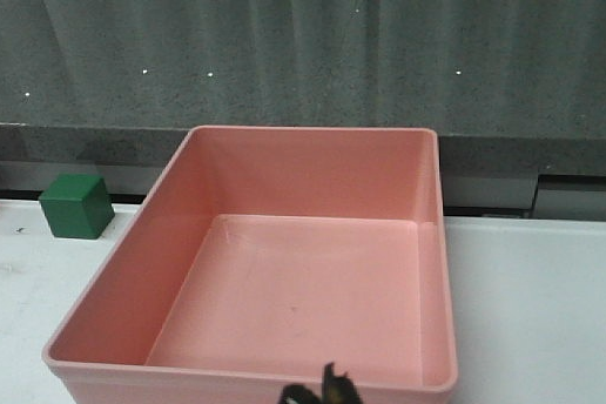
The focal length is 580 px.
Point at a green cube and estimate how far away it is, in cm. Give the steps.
Position in the image: (75, 204)
Endpoints: (76, 174), (76, 237)
Span in the image = 237 - 174 = 63 px
Real span: about 6.7 cm
Depth = focal length * real span / span in the image = 580 * 6.7 / 63 = 61.7 cm
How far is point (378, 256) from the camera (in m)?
0.562
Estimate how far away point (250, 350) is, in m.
0.472
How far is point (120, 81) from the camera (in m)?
0.703
